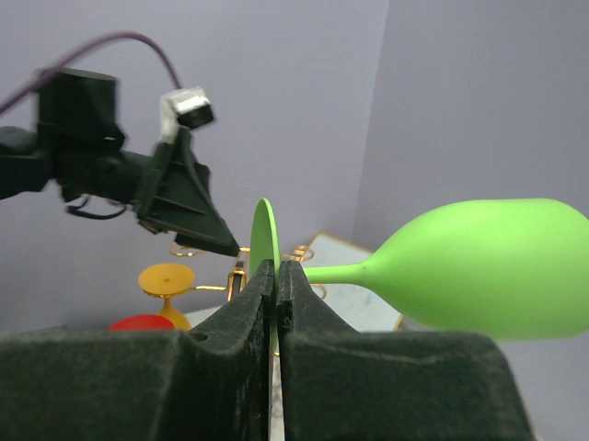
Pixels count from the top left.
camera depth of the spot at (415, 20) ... 79.8 centimeters
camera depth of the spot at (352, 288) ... 89.3 centimeters
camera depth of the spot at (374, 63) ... 90.1 centimeters
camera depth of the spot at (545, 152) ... 59.7 centimeters
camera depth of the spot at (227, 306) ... 9.6 centimeters
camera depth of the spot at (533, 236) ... 17.1 centimeters
